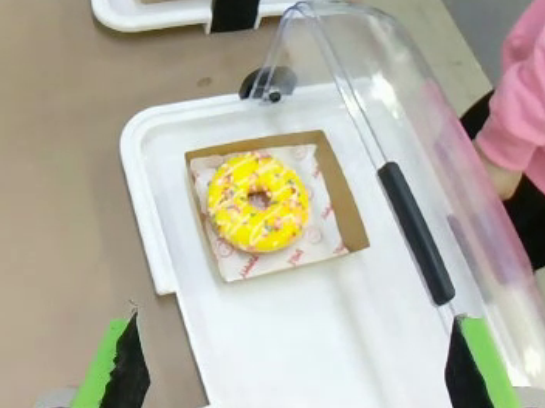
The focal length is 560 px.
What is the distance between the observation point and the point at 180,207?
1.657 ft

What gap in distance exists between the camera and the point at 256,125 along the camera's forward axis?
0.556 m

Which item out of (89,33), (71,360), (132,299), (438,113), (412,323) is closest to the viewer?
(438,113)

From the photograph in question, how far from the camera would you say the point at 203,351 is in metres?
0.448

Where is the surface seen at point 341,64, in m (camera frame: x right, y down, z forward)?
(0.049, -0.100, 0.389)

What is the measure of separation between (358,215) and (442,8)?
189.7cm

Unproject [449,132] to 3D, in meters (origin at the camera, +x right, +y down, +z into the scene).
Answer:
(0.131, -0.053, 0.398)

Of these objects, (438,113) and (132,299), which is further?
(132,299)

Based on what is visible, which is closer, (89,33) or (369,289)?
(369,289)

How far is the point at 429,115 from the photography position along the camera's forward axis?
396 mm

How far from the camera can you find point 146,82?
1.860 feet

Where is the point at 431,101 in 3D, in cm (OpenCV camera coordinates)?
(12.0, -7.7, 40.7)

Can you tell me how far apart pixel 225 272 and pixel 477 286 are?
22.9cm

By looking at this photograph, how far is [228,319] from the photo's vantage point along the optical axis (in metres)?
0.476

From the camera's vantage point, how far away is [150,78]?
57.1 centimetres

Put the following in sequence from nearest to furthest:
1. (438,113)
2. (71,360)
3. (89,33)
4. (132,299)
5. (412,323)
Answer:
(438,113) → (71,360) → (132,299) → (412,323) → (89,33)

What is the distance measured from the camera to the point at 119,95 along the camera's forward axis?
1.817 ft

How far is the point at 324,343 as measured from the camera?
486 mm

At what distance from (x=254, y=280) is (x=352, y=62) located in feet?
0.699

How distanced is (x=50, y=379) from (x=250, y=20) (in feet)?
1.425

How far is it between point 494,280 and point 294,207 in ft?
0.678

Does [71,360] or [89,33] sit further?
[89,33]

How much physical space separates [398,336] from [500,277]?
0.174 meters
